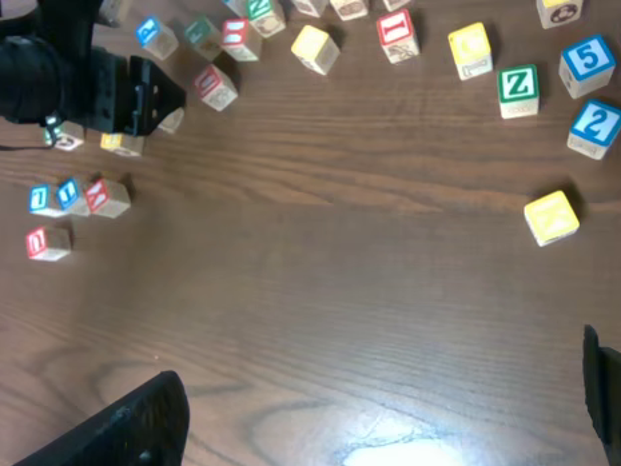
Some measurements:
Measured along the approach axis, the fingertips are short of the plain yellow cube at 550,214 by 9.0 inches.
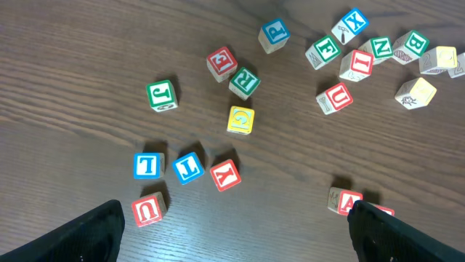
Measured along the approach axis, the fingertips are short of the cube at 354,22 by 11.1 inches.
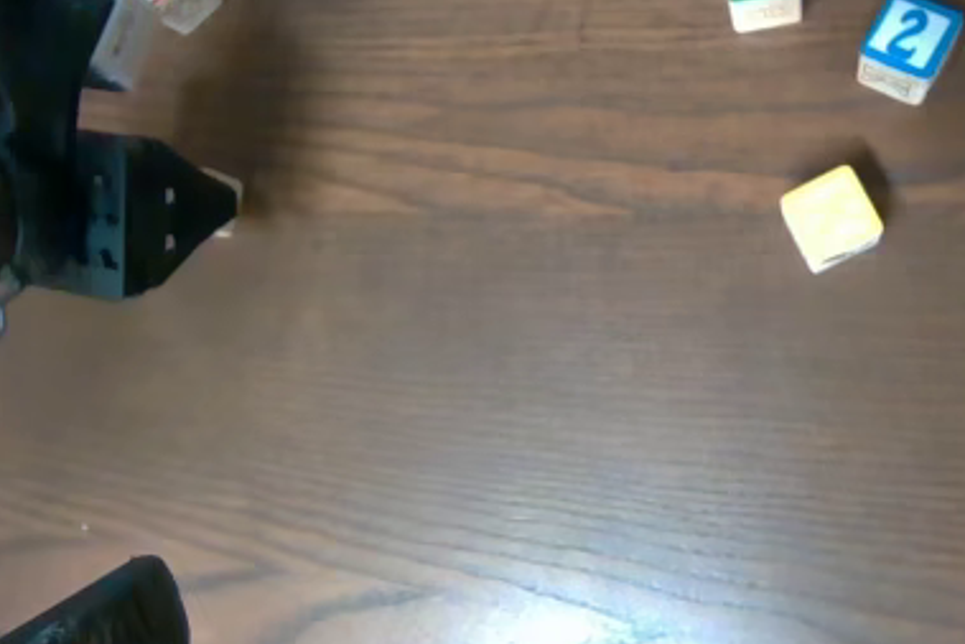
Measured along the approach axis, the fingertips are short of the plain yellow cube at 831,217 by 9.3 inches.
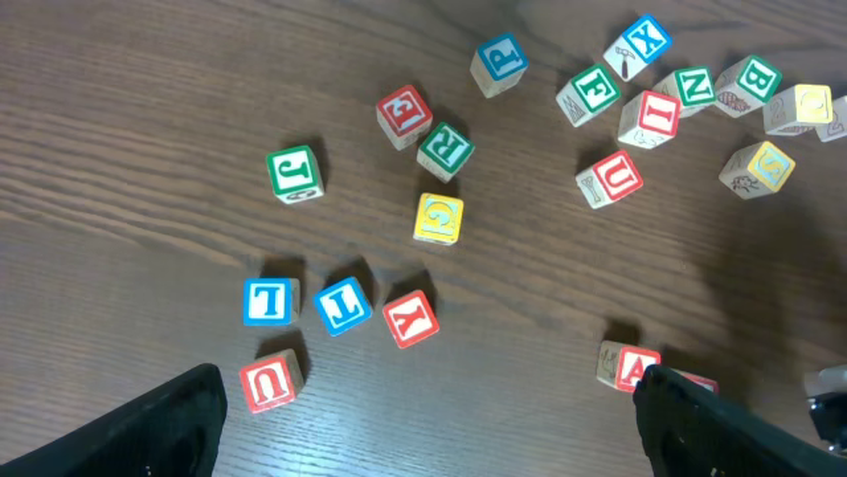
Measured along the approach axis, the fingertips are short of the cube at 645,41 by 11.1 inches.
